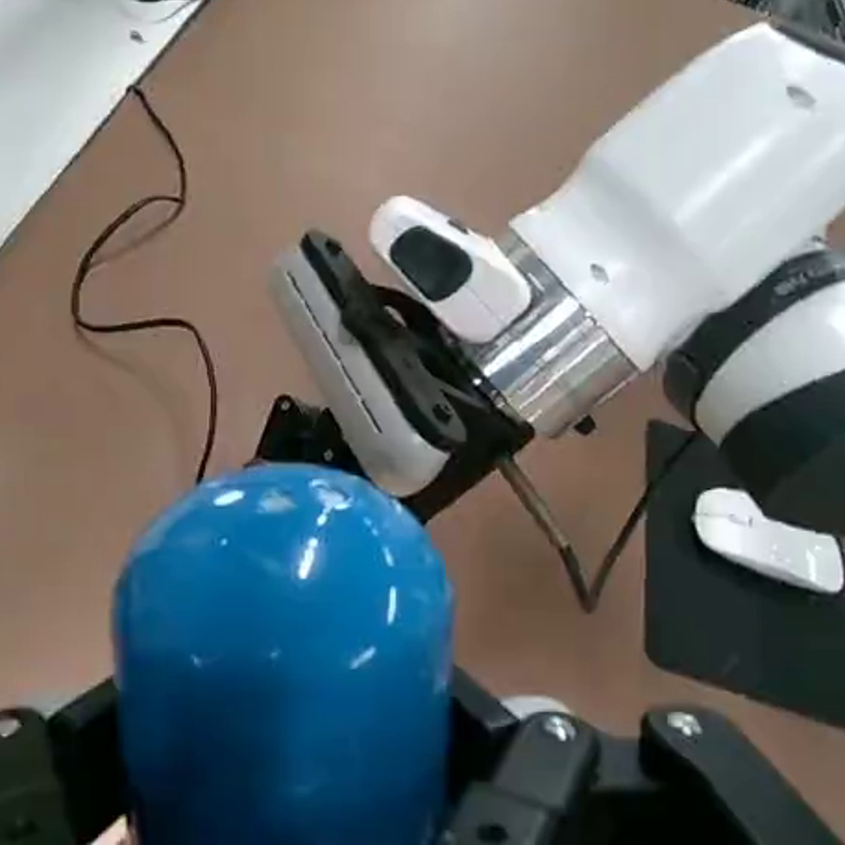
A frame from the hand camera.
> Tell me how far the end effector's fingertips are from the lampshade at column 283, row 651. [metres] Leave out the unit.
0.056
